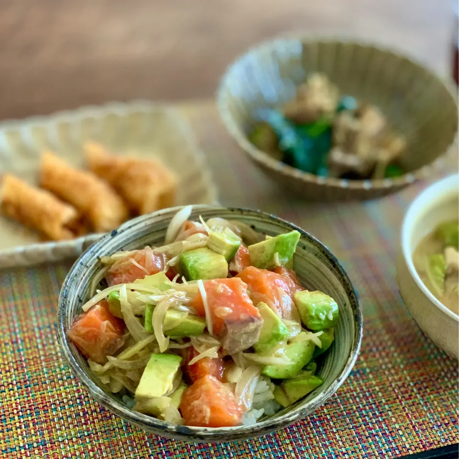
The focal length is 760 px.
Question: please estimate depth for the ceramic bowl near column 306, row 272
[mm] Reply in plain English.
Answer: About 376 mm from the camera.

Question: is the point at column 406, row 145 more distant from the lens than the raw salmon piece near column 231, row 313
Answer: yes

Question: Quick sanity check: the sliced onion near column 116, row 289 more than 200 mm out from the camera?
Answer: yes

